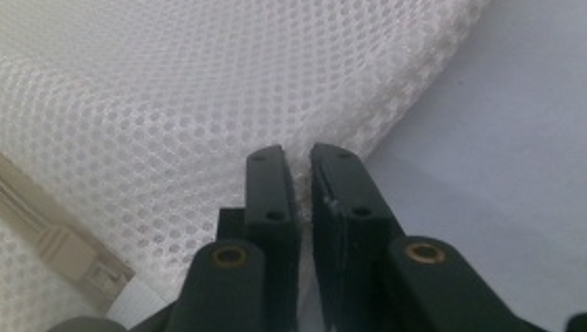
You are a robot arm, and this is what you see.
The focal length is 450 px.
Between the spot at (329, 203) and the spot at (326, 90), the one lying at greater depth is the spot at (326, 90).
Relative to the spot at (283, 257), the spot at (207, 53) is further back by 8cm.
Measured from the camera, the closer of the spot at (212, 132) and the spot at (214, 1) is the spot at (212, 132).
The spot at (272, 84) appears at a camera distance of 14cm.
The 3D distance between the spot at (212, 132) and the spot at (207, 53) comes to 5cm.
The distance separating the spot at (214, 1) and the spot at (283, 257) is roughly 13cm.
